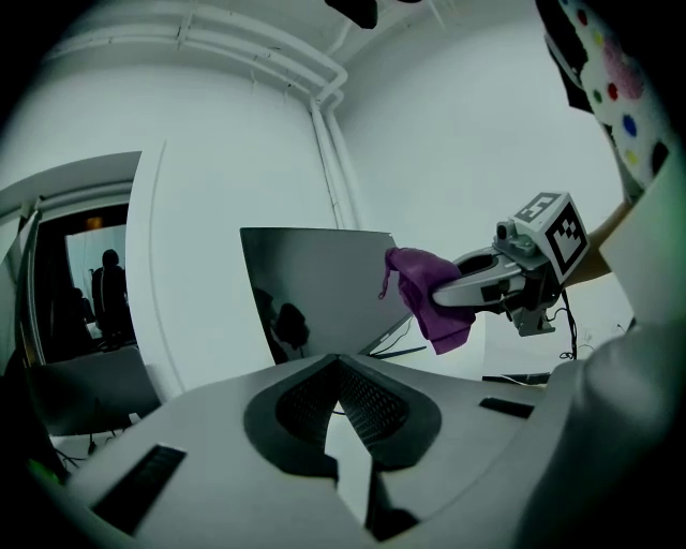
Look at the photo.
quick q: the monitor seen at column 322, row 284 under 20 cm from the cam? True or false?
false
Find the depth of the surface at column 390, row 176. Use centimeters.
It's about 109.3 cm away.
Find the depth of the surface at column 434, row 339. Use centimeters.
About 16.7 cm.
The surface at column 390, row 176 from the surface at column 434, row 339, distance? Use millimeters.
About 1261 mm, straight-line.
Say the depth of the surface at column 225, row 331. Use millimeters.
Estimated at 531 mm.
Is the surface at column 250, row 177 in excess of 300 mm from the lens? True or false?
true
